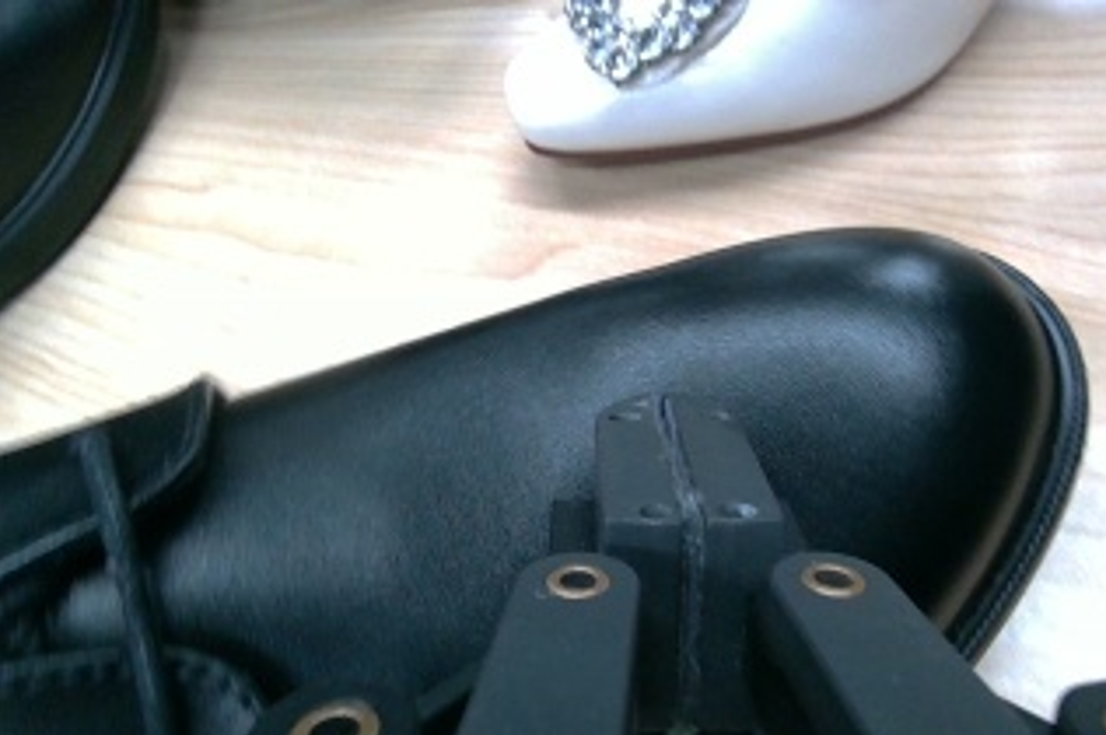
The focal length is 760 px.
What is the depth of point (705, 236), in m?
0.19
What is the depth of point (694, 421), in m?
0.10
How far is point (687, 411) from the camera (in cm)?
10.2
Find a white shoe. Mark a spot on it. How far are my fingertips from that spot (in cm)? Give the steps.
Where the fingertips would meet: at (656, 463), depth ≈ 11.2 cm
White shoe: at (813, 61), depth ≈ 17.3 cm
Forward = object depth - fingertip depth = 17.3 - 11.2 = 6.1 cm
Right of the fingertips ≈ 4.1 cm
Down from the fingertips ≈ -8.8 cm
Distance = √(forward² + right² + down²) = √(6.1² + 4.1² + (-8.8)²) = 11.5 cm
